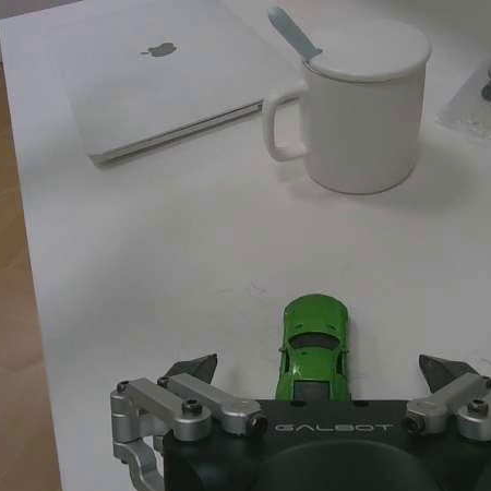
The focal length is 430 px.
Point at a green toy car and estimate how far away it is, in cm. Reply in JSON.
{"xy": [314, 344], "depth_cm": 23.1}
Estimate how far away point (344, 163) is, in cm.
30.7
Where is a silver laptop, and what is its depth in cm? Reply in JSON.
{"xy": [162, 70], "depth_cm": 44.8}
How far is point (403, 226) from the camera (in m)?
0.305
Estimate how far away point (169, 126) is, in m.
0.383
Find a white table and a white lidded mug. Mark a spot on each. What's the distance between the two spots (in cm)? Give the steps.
White table: at (150, 272), depth: about 29.2 cm
White lidded mug: at (361, 103), depth: about 27.1 cm
Gap in the image plane: about 17.9 cm
Depth gap = 29.2 - 27.1 = 2.1 cm
Straight-line distance = sqrt(gap in the image plane^2 + depth gap^2) = sqrt(17.9^2 + 2.1^2) = 18.0 cm
